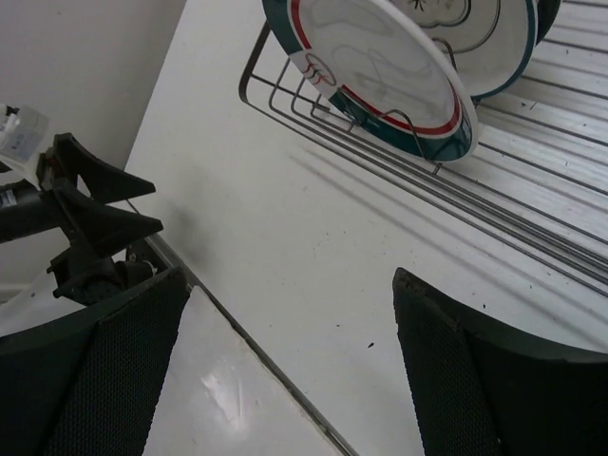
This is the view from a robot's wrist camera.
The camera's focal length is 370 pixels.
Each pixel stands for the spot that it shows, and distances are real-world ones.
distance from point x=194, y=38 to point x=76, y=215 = 41.7 cm
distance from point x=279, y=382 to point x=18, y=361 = 41.2 cm
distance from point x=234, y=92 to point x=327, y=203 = 25.6 cm
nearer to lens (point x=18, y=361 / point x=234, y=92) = point x=18, y=361
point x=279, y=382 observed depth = 44.3 cm
